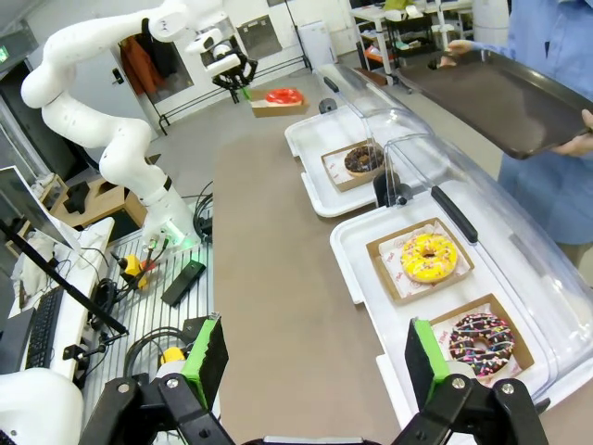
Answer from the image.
Question: Find the depth of the point at (299,239).
Answer: 0.687 m.

Question: the point at (39,151) or the point at (365,270) nearer to camera
Answer: The point at (365,270).

Question: Guess how far the point at (489,367) is from the lens.
Answer: 0.358 m.

Question: Depth reading at the point at (282,93)?
Answer: 0.812 m.

Question: Tell me the distance from the viewpoint to the point at (211,120).
Answer: 3.731 m.

